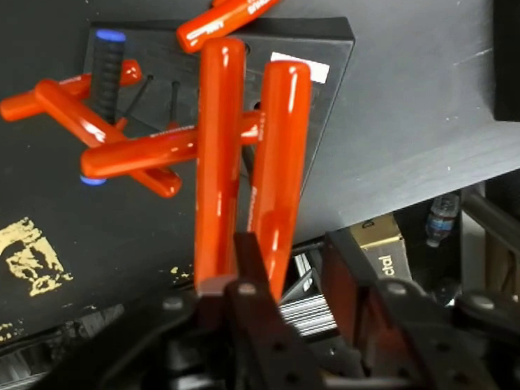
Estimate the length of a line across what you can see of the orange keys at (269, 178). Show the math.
Actual size ≈ 1.8 cm
Opposite edges: (252, 176), (300, 182)
Size in the image = √((300 − 252)² + (182 − 176)²) = 48 px
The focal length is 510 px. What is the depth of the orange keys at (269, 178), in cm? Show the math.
Distance = focal length × actual size / size in the image = 510 × 1.8 / 48 = 19.1 cm
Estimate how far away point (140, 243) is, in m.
0.48
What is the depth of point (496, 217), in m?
1.07
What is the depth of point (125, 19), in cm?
40.7
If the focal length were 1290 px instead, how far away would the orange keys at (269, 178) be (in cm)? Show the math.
Distance = focal length × actual size / size in the image = 1290 × 1.8 / 48 = 48.4 cm
